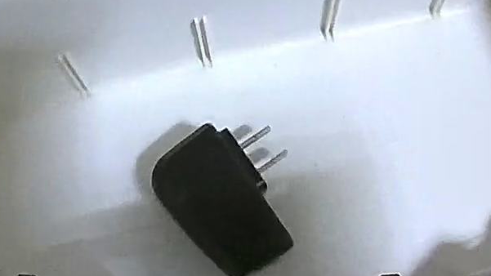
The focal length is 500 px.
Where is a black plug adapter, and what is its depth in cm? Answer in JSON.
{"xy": [208, 181], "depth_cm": 19.1}
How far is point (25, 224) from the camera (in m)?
0.216
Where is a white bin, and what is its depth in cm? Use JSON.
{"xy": [444, 55], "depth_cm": 22.0}
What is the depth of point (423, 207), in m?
0.203
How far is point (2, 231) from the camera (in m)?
0.215
